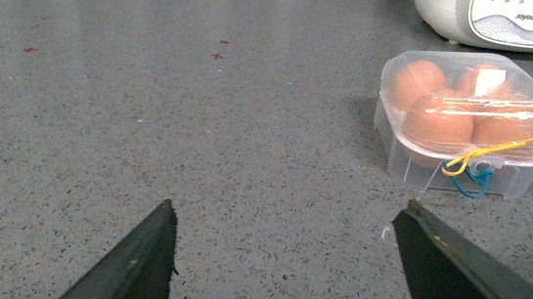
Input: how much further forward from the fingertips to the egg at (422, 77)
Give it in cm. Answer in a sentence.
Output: The approach depth from the fingertips to the egg at (422, 77) is about 17.9 centimeters.
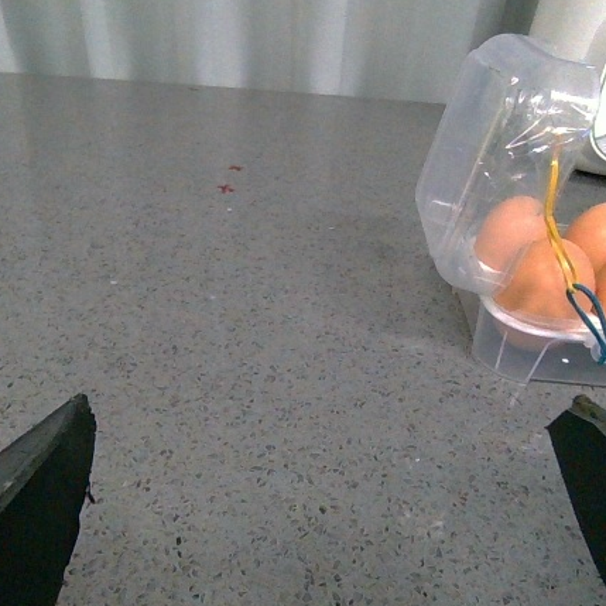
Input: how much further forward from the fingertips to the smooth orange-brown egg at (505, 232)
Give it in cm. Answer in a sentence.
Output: The approach depth from the fingertips to the smooth orange-brown egg at (505, 232) is about 13.3 centimeters.
